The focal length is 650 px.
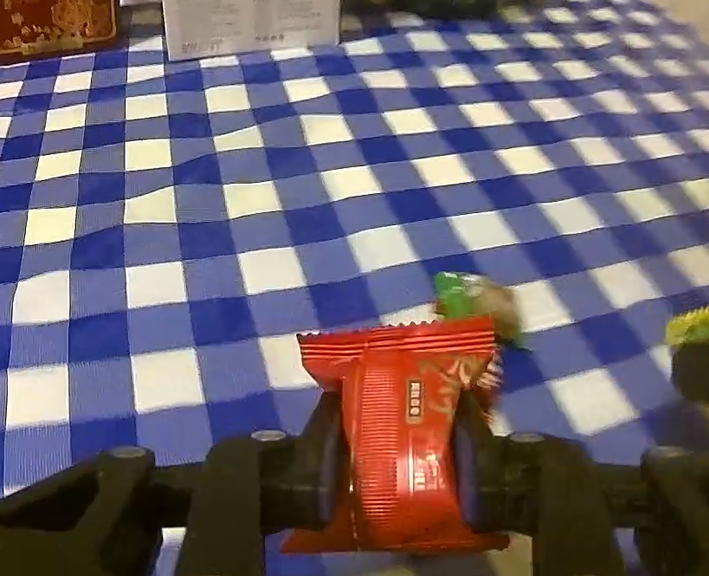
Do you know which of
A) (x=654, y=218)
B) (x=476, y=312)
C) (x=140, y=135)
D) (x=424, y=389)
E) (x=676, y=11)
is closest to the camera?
(x=424, y=389)

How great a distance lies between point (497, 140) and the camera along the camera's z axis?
39.2 cm

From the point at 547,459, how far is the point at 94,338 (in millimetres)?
220

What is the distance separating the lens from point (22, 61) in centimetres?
43.8

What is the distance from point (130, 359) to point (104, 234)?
84 millimetres

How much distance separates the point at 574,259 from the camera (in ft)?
1.03

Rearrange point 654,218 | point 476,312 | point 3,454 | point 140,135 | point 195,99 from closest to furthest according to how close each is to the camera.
point 3,454 → point 476,312 → point 654,218 → point 140,135 → point 195,99

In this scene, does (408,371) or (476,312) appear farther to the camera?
(476,312)

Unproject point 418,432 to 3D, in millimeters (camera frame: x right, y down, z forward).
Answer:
(13, 31, 134)

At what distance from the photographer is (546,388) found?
25.8 cm

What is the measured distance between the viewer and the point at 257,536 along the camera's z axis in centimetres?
7.5

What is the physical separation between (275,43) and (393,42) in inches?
3.68

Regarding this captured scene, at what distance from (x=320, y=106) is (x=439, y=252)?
15.1 centimetres

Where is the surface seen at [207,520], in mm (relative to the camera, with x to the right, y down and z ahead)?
(-19, 30, 78)

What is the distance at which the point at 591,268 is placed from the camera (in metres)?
0.31

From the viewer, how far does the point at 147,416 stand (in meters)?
0.24

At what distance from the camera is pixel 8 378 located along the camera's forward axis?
0.24m

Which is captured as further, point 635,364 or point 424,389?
point 635,364

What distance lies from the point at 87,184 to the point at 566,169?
0.28 metres

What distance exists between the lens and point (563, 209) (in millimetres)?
345

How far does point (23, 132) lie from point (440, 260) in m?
0.28

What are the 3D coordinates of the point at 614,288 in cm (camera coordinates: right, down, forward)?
(12.7, 0.1, 30.1)
